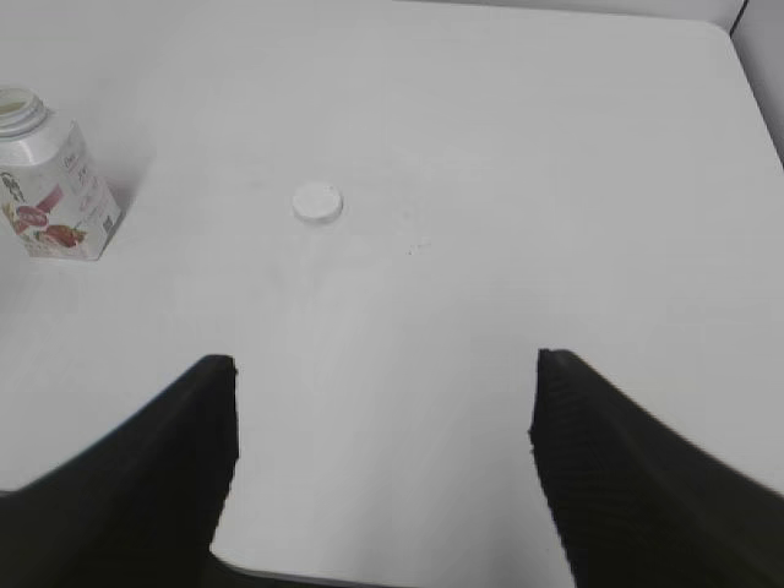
Prompt: How far sideways must you move the gripper to be aligned with the bottle (centimetres)? A rough figure will do.
Response: It comes to 22 cm to the left.

Prompt: Along the gripper's pointing direction, would the bottle lie beyond a 50 cm advance? (yes/no)
Response: No.

